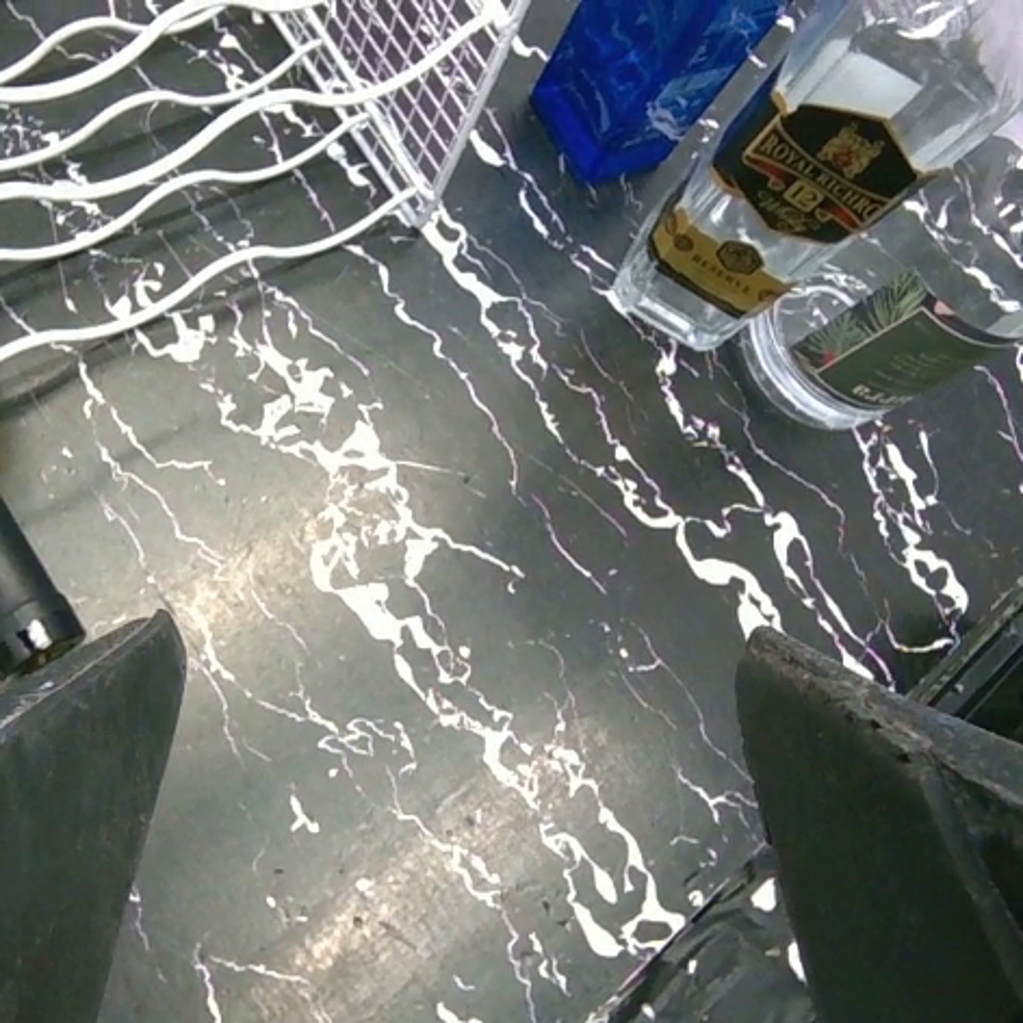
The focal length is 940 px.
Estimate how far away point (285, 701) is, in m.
0.361
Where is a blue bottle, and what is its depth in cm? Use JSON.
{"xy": [646, 59], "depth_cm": 40.5}
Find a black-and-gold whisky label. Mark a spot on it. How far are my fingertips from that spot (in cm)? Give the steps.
Where the fingertips would meet: pixel (451, 641), depth ~ 14.9 cm
Black-and-gold whisky label: pixel (811, 161), depth ~ 34.0 cm
Forward = object depth - fingertip depth = 34.0 - 14.9 = 19.1 cm
Right of the fingertips ~ 12.8 cm
Down from the fingertips ~ -15.2 cm
Total distance = sqrt(forward**2 + right**2 + down**2) = sqrt(19.1**2 + 12.8**2 + (-15.2)**2) = 27.6 cm
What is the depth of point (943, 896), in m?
0.084
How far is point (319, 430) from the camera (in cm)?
39.5
